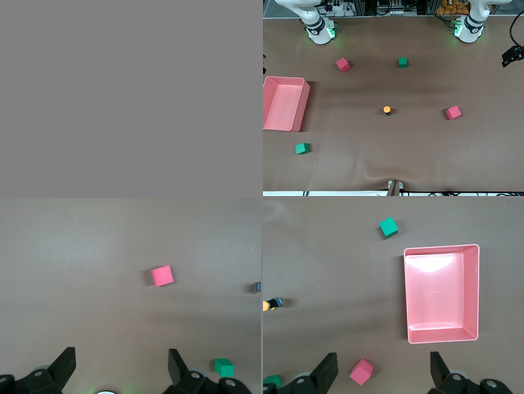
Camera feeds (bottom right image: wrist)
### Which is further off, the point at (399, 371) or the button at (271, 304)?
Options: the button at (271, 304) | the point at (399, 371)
the point at (399, 371)

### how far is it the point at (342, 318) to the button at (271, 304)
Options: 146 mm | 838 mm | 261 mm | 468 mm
261 mm

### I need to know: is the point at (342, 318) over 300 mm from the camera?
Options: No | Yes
Yes

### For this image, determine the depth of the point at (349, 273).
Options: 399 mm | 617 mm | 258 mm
617 mm

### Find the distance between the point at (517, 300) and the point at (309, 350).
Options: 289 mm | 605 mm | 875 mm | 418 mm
875 mm

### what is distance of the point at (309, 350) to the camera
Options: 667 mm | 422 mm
667 mm

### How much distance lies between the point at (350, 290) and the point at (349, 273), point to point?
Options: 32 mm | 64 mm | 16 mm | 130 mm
64 mm

